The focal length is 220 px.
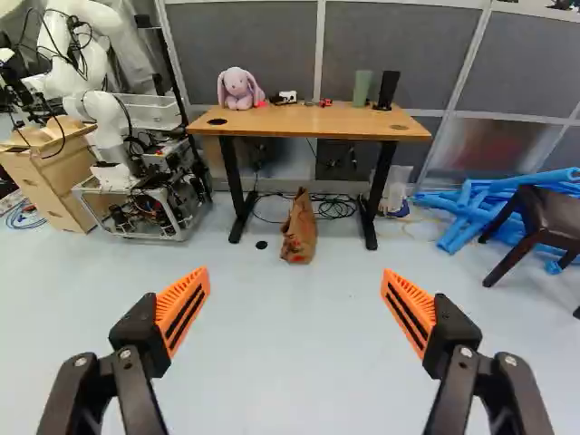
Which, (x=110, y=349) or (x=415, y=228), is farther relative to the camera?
(x=415, y=228)

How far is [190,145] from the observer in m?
1.338

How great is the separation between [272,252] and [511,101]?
6.018 feet

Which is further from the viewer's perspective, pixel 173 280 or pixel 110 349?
pixel 173 280

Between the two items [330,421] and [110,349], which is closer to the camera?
[330,421]

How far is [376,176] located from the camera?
1290 millimetres

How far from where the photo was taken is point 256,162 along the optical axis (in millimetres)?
1698

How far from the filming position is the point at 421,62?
4.113ft

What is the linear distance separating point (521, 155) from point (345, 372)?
1.987 meters

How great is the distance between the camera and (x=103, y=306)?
105.7cm

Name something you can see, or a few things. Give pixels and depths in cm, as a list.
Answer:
- pink plush rabbit (240, 88): 110.7 cm
- brown bag (299, 231): 115.8 cm
- wooden table (308, 123): 99.9 cm

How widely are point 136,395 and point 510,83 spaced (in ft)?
6.865

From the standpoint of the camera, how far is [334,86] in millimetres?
1348

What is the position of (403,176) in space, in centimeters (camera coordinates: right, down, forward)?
(71.4, -33.8, 146.0)

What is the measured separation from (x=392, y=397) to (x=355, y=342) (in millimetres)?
224

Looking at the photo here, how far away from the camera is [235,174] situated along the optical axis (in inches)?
50.36

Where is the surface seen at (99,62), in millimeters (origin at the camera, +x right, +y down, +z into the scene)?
(-871, -715, 910)

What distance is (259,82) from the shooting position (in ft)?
4.434
